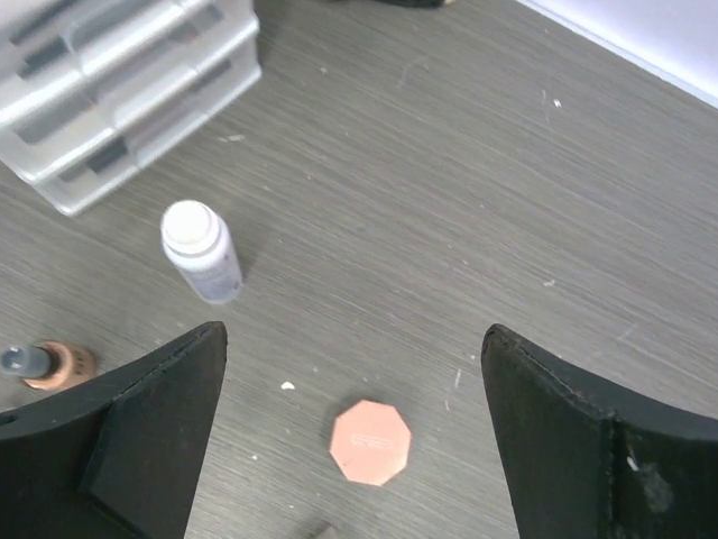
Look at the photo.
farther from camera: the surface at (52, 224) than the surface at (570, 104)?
nope

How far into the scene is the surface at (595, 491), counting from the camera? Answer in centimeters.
7.8 cm

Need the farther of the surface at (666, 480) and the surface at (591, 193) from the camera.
the surface at (591, 193)

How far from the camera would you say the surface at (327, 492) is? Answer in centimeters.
40.1 cm

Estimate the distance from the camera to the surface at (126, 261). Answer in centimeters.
42.6 cm

